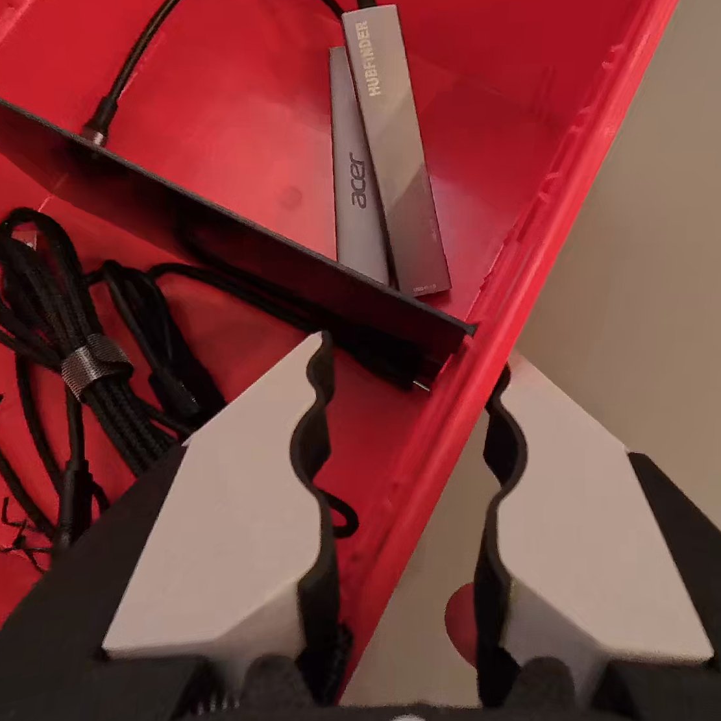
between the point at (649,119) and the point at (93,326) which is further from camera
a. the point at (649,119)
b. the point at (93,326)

a

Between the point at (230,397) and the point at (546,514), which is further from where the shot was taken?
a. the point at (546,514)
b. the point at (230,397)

b

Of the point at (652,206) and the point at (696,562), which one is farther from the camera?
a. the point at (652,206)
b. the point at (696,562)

a

